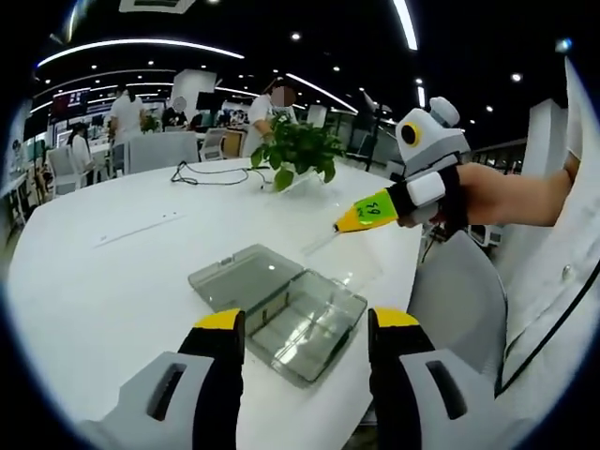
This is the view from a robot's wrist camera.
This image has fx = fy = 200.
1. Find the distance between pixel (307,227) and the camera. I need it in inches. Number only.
21.6
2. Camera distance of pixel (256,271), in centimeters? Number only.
31.8
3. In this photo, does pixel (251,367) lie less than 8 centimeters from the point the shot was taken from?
no
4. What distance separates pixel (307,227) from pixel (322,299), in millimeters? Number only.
263
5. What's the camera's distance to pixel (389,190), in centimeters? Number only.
14.3
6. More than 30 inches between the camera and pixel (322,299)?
no
